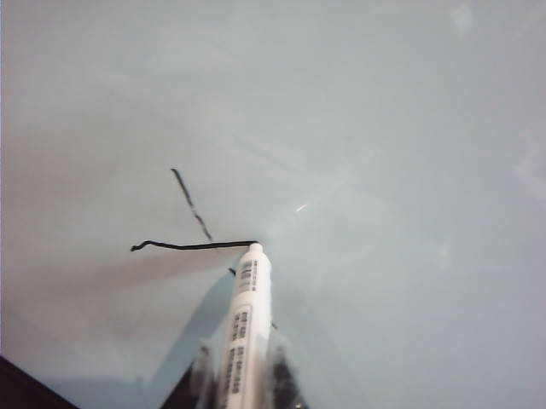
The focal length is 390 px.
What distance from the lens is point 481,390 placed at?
0.18 meters

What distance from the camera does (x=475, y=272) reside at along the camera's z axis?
17.0 cm

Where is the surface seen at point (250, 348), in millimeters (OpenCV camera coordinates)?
(-7, 37, 99)

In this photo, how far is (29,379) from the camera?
29.9 cm

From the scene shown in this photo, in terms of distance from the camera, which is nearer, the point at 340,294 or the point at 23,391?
the point at 340,294

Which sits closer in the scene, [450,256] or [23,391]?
[450,256]

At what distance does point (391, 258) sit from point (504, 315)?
0.175 feet

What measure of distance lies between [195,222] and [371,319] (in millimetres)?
102

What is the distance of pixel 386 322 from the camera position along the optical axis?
187 mm

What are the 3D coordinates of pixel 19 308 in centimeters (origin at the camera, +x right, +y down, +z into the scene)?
(-18.1, 7.3, 27.3)

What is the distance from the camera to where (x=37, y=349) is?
0.930ft

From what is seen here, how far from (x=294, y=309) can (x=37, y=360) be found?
214mm

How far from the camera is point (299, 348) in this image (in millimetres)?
209

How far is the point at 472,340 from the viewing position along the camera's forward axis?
7.02 inches

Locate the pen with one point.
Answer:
[242, 328]

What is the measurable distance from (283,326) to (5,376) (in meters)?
0.24

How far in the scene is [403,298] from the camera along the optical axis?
18.3 centimetres
